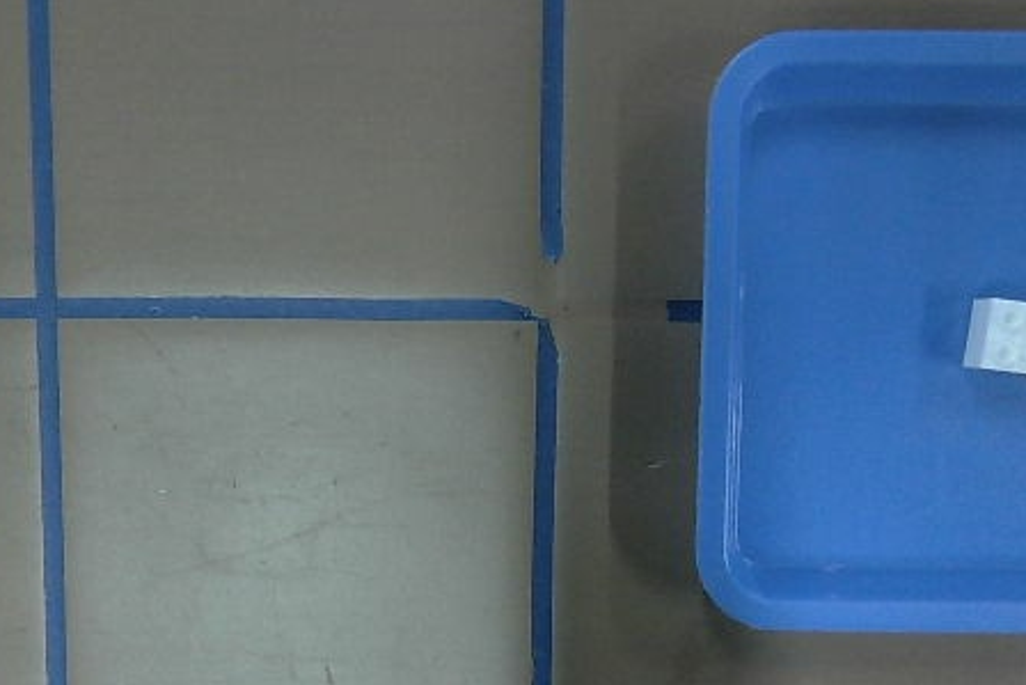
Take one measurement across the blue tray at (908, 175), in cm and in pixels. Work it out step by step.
Physical span: about 26.3 cm
Edges: (938, 33), (938, 628)
Span in pixels = 628 - 33 = 595 px
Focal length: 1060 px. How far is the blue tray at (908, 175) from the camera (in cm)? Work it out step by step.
Distance = focal length * physical span / span in pixels = 1060 * 26.3 / 595 = 46.9 cm
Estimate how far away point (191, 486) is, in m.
0.52
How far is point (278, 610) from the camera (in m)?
0.53
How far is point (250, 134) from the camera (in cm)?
50.1
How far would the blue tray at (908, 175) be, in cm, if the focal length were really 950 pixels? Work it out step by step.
Distance = focal length * physical span / span in pixels = 950 * 26.3 / 595 = 42.0 cm
